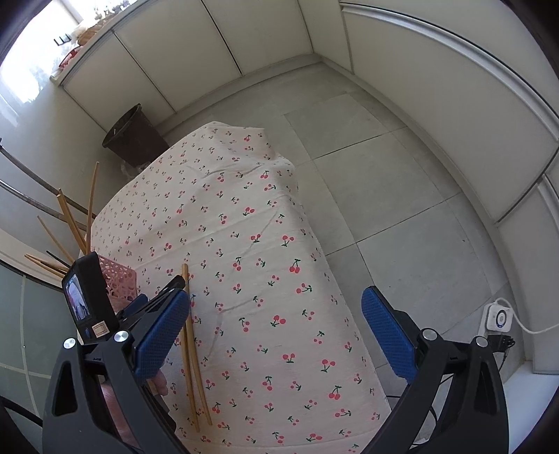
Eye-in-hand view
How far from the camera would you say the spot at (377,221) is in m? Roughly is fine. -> 0.50 meters
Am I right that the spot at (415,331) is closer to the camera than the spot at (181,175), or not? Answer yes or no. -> yes
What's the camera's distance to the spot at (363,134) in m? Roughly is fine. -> 0.62 meters
